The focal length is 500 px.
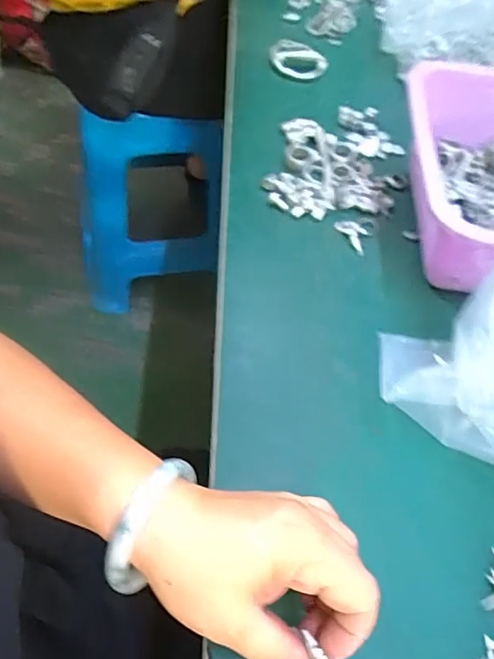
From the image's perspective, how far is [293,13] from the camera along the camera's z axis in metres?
0.68

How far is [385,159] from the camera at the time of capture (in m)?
0.53

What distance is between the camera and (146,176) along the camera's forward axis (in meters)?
1.36

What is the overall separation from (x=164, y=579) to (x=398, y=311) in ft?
0.94

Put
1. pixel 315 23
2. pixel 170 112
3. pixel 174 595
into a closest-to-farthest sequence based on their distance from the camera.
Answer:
pixel 174 595
pixel 315 23
pixel 170 112

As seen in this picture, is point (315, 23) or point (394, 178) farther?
point (315, 23)

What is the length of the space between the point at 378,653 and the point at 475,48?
25.05 inches

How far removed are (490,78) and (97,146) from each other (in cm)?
75.2

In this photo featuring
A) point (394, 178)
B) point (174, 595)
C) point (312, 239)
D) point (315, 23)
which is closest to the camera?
point (174, 595)

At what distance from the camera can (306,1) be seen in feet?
2.31

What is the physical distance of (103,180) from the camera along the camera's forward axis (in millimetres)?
1070

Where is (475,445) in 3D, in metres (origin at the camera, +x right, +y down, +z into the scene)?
(0.152, 0.084, 0.336)

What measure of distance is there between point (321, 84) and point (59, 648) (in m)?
0.58

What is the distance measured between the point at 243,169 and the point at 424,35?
0.27 m

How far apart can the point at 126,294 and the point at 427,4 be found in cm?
83.0

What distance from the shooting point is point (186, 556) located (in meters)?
0.20

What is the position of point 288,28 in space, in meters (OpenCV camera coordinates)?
(0.045, -0.343, 0.666)

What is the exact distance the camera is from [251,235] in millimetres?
446

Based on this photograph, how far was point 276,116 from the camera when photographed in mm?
544

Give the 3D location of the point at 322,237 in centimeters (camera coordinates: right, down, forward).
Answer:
(6.1, -6.8, 44.4)

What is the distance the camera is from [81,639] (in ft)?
0.95

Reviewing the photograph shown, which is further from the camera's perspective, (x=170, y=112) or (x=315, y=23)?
(x=170, y=112)
